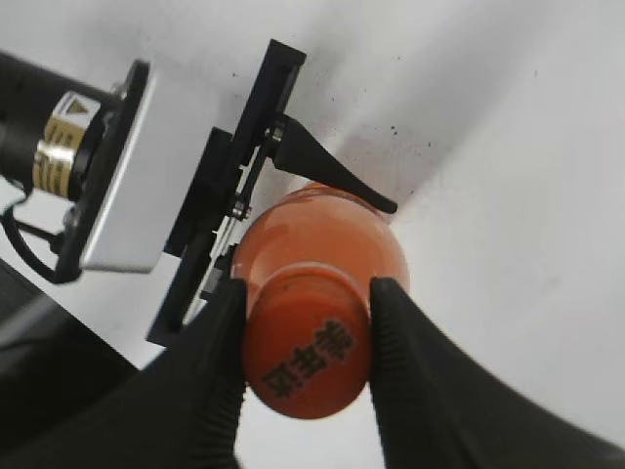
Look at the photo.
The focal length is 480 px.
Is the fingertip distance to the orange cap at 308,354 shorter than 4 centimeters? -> Yes.
